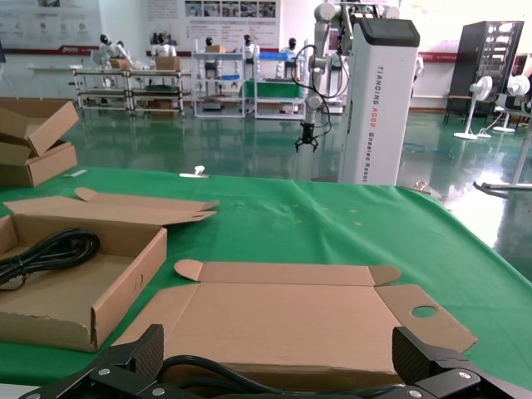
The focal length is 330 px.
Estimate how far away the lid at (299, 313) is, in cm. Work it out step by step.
Physical size ≈ 34.3 cm
Edges: (146, 305), (461, 323)
Apparent size = √((461 - 146)² + (323 - 305)²) = 316 px
Depth = focal length × physical size / apparent size = 330 × 34.3 / 316 = 35.8 cm
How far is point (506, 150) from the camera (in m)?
3.824
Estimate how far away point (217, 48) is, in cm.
489.8
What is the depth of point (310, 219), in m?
0.596
